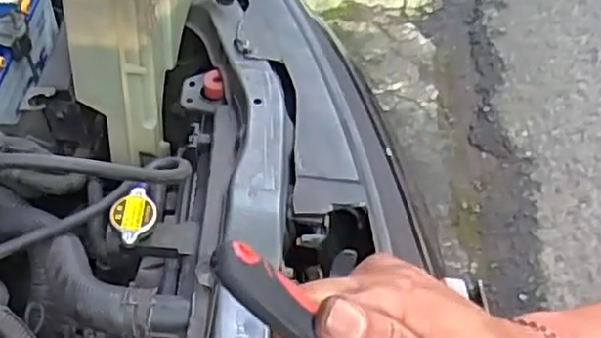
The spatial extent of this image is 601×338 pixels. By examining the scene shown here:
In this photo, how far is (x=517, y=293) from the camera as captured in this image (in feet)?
4.68

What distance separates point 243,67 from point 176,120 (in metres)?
0.29

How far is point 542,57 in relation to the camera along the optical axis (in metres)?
1.93

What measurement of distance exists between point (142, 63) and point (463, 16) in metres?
1.53

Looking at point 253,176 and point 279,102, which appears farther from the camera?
point 279,102

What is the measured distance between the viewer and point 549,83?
187.8 centimetres

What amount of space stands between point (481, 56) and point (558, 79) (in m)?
0.20

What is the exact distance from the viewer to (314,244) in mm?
605

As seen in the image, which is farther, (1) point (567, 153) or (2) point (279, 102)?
(1) point (567, 153)

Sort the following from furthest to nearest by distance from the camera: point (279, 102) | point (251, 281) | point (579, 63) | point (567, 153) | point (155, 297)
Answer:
point (579, 63) → point (567, 153) → point (279, 102) → point (155, 297) → point (251, 281)

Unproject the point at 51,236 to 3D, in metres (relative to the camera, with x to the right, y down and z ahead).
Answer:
(-0.236, 0.064, 0.605)

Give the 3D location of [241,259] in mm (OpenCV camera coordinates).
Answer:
(-20, 30, 224)

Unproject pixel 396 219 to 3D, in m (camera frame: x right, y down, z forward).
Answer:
(0.109, 0.061, 0.820)

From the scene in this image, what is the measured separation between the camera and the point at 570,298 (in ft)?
4.74

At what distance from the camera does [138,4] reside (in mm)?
647

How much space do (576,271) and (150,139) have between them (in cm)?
106.8

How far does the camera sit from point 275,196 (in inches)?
23.56

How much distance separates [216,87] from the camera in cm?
72.5

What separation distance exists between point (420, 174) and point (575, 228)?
334 millimetres

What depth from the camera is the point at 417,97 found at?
1.81m

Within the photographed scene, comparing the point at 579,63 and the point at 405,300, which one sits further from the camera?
the point at 579,63

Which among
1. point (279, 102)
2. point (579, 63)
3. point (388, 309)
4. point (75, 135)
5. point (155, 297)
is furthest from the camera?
point (579, 63)

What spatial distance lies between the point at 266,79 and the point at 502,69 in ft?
4.38
